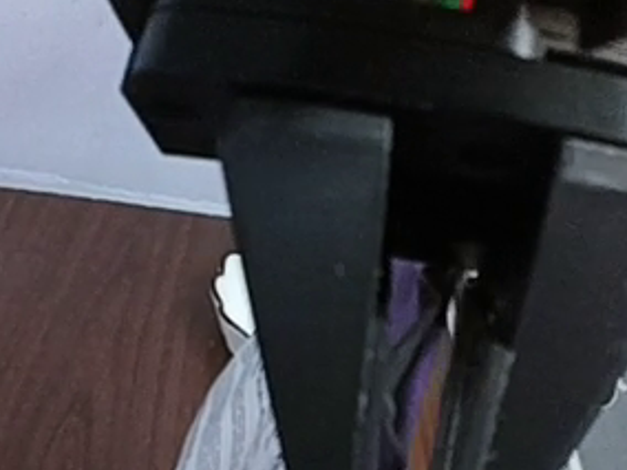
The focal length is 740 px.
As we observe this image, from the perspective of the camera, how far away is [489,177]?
97 millimetres

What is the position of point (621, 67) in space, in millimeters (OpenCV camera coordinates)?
(39, -22, 88)

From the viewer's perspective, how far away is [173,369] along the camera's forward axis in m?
0.53

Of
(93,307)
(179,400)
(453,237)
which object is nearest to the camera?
(453,237)

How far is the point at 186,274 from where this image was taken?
0.62 m

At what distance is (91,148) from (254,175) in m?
0.67

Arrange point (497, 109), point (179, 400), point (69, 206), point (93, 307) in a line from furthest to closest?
1. point (69, 206)
2. point (93, 307)
3. point (179, 400)
4. point (497, 109)

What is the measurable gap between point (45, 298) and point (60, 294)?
0.01 m

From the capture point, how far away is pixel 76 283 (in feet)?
1.92

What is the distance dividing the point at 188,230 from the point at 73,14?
230 mm

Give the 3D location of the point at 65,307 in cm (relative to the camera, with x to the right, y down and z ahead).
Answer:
(-19.5, 5.4, 56.0)

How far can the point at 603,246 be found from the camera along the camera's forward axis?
0.272 ft

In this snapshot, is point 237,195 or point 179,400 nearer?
point 237,195

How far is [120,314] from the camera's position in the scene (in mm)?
566

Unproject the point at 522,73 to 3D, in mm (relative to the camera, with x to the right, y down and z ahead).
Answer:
(24, -20, 85)

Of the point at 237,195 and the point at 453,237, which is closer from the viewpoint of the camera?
the point at 237,195

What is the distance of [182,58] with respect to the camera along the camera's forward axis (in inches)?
3.47

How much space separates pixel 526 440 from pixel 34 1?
66.8 centimetres

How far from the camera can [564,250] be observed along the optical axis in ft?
0.28

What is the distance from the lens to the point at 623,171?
82 millimetres

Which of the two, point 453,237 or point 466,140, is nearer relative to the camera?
point 466,140

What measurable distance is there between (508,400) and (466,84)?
0.04 metres
